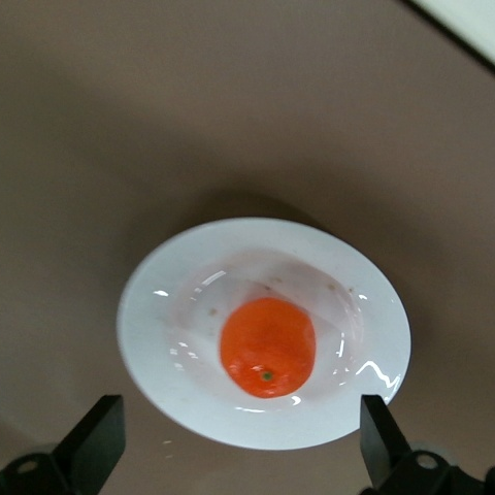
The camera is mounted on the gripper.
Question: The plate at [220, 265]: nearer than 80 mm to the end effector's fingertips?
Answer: no

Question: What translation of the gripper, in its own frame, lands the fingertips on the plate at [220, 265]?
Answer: 26 mm left, 40 mm up and 140 mm forward

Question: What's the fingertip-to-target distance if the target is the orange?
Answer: 130 mm

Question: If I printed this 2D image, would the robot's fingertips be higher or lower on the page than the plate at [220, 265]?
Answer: lower

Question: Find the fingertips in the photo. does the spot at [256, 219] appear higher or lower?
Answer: higher

